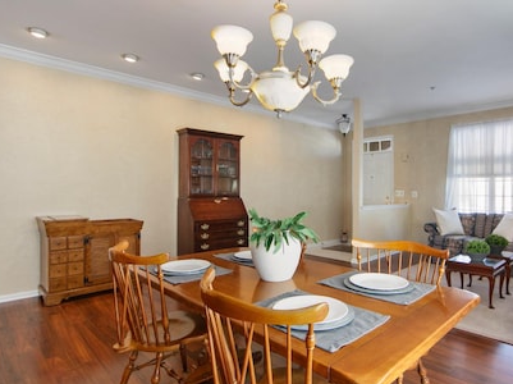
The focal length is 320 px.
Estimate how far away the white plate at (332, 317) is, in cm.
124.5
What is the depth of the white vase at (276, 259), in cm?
164.7
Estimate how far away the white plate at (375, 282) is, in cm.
157.7
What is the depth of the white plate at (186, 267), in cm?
188.8
